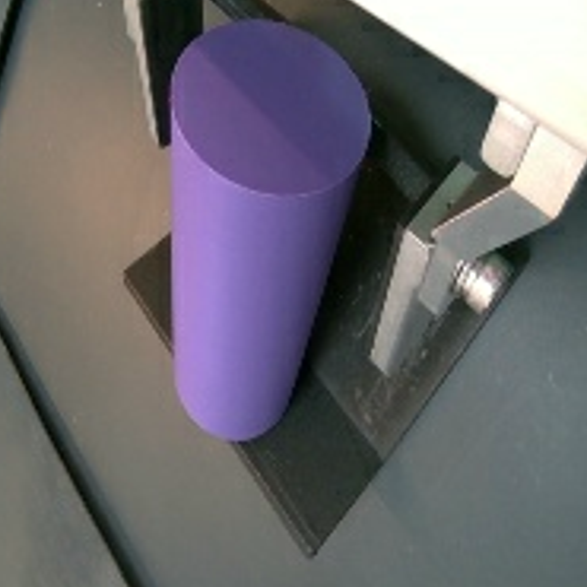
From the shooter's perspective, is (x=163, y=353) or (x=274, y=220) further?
(x=163, y=353)

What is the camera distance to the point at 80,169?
0.906 feet

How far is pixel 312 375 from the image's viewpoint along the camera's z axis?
20.7 cm

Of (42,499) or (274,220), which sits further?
(42,499)

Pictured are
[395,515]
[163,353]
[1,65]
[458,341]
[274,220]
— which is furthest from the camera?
[1,65]

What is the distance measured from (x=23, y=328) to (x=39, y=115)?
0.337 feet

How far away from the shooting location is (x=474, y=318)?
0.178 m

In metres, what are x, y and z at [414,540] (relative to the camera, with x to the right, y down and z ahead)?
(0.048, 0.074, 0.199)

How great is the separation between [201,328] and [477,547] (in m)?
0.122

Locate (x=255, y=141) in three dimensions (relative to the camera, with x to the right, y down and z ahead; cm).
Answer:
(-0.9, -2.6, 11.4)

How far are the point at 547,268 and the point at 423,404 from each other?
54 mm

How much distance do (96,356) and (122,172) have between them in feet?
0.268

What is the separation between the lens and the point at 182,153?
114 mm

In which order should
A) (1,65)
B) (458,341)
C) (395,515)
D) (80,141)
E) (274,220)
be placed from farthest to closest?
(1,65) > (80,141) > (395,515) > (458,341) > (274,220)

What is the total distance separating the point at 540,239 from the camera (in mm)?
174

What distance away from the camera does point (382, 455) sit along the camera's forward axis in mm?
195

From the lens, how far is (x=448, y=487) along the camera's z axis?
7.54 inches

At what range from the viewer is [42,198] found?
0.963 ft

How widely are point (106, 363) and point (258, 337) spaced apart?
16.6 centimetres

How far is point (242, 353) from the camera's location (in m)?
0.147

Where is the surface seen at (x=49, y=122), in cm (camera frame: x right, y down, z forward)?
(-14.7, -7.8, 28.7)

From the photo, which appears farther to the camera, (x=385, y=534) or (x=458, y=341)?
(x=385, y=534)

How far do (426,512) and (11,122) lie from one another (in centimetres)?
29.5
